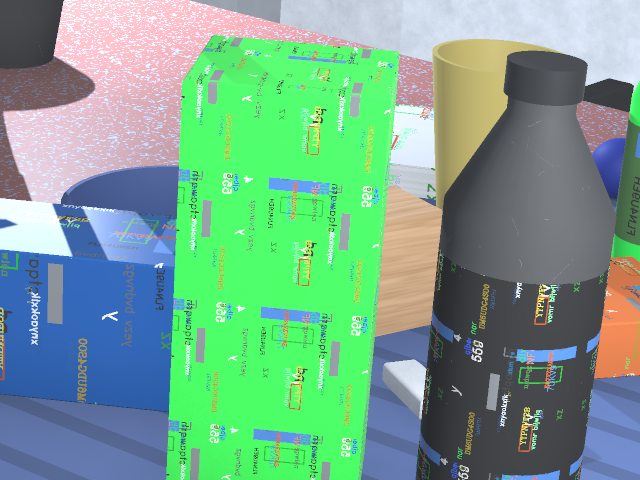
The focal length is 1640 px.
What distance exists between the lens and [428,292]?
2.757 ft

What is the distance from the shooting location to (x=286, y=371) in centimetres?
62.3

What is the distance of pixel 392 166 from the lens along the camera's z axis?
1034 mm

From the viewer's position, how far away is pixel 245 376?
0.625m

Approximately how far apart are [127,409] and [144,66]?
1.956 ft

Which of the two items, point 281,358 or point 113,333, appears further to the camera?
point 113,333

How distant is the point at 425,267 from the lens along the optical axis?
0.833 metres

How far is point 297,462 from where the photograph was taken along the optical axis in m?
0.636

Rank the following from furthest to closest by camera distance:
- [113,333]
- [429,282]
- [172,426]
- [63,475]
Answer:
[429,282] → [113,333] → [63,475] → [172,426]

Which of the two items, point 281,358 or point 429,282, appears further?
point 429,282

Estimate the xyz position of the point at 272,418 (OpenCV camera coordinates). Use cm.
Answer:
(-1.8, 6.9, 63.0)

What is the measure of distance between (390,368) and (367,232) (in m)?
0.183

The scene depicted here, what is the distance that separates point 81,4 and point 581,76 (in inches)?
36.97

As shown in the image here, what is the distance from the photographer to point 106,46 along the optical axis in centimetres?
134.0

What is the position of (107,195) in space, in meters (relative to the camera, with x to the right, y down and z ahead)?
(-0.122, -0.026, 0.942)

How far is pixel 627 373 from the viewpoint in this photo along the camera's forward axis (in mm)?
804

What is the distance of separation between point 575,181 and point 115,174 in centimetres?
40.6
